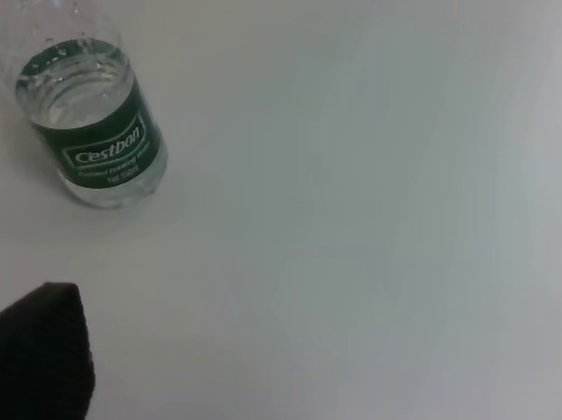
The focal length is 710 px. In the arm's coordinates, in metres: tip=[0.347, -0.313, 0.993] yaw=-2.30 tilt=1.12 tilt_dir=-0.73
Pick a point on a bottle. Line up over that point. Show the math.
Bottle: pixel (61, 60)
Spot straight below the gripper: below the picture
Gap right in the picture ≈ -0.138 m
Gap up in the picture ≈ 0.201 m
Picture right, in the arm's axes = (cos(yaw), sin(yaw)) = (cos(-2.30), sin(-2.30)) = (-0.666, -0.746)
Picture up, in the arm's axes = (-sin(yaw), cos(yaw)) = (0.746, -0.666)
Move = gap right × picture right + gap up × picture up = -0.138 × (-0.666, -0.746) + 0.201 × (0.746, -0.666) = (0.242, -0.031) m
Target = tip + move = (0.347, -0.313) + (0.242, -0.031) = (0.589, -0.344) m
Length of the move = √(0.242² + (-0.031)²) = 0.244 m
Already lined up (within 0.02 m)? 0.244 ≥ 0.02, so no
